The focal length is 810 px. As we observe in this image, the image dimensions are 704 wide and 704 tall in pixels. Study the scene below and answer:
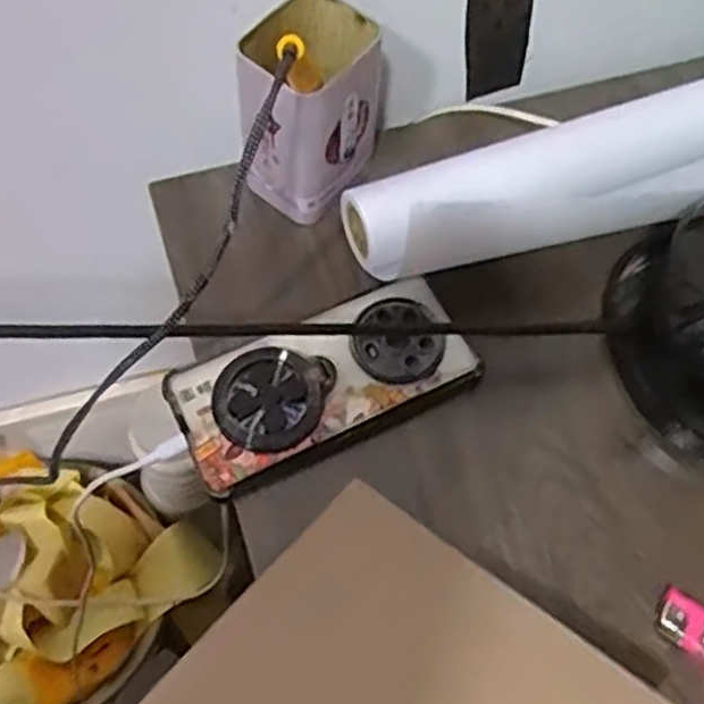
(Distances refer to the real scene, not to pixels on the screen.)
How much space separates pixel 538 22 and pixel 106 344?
44.5 cm

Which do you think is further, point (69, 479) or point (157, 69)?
point (69, 479)

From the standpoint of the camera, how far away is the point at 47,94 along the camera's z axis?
44.7 centimetres

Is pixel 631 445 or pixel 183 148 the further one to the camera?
pixel 183 148

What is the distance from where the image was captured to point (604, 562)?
420 mm

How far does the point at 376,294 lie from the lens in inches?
18.63

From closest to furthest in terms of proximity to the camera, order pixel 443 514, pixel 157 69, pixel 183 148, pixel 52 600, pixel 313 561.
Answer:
pixel 313 561
pixel 443 514
pixel 157 69
pixel 183 148
pixel 52 600

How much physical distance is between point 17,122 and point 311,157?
0.170 metres

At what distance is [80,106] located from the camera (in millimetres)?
469

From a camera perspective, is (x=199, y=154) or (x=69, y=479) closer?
(x=199, y=154)

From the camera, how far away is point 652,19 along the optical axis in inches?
22.11

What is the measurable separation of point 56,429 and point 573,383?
1.859 ft

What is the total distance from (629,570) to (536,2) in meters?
0.354

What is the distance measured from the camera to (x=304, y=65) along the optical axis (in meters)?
0.479

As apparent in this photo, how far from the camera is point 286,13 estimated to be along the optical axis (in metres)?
0.443

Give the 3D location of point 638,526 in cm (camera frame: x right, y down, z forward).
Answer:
(14.9, 9.0, 42.9)

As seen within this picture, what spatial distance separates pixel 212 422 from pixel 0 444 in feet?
1.448

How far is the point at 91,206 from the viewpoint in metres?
0.562

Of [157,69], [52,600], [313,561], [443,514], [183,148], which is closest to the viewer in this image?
[313,561]

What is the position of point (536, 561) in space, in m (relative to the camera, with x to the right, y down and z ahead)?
(0.094, 0.105, 0.420)

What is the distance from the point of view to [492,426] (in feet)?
1.478

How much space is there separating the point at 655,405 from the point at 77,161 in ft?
1.255

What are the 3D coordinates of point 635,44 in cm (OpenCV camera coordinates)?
(20.7, -22.4, 57.6)
